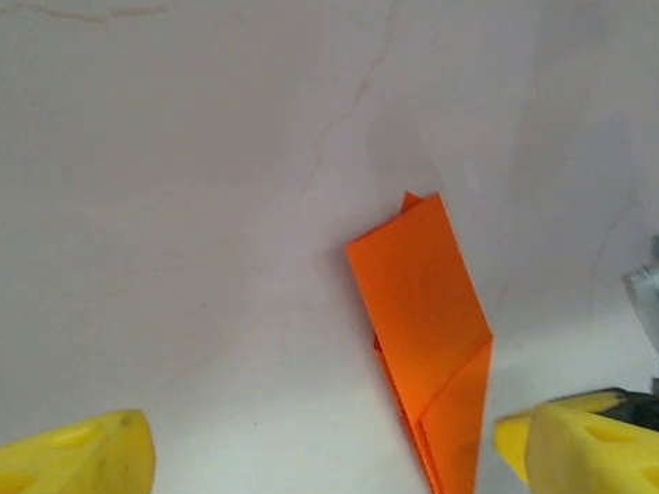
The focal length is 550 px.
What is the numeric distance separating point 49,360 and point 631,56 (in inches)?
22.93

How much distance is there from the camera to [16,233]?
21.0cm

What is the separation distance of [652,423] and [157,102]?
26.4 centimetres

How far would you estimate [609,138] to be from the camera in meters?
0.494

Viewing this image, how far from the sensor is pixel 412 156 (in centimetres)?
34.1

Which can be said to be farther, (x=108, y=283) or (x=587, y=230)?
(x=587, y=230)

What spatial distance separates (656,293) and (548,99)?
242mm

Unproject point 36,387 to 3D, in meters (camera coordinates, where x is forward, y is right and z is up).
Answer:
(0.207, -0.110, -0.053)

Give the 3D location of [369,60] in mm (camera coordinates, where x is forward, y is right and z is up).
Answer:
(332, 24, 114)

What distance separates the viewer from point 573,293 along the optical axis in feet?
1.387

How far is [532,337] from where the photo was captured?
0.384 metres

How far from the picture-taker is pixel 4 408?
20.0cm

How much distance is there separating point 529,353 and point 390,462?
0.464ft

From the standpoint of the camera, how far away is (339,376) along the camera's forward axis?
28.6 centimetres

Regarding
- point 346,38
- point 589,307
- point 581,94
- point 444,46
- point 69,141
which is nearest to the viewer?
point 69,141

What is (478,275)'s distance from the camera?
0.361 metres

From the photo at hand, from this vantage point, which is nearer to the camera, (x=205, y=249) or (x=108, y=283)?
(x=108, y=283)

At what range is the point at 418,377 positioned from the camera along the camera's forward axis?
313mm

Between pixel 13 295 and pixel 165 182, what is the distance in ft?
0.253

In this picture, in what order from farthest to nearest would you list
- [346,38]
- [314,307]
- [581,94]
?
[581,94] > [346,38] > [314,307]

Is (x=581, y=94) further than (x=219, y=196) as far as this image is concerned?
Yes

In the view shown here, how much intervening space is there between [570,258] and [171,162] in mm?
319

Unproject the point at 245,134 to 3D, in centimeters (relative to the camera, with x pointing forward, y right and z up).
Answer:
(27.4, -4.2, 5.6)
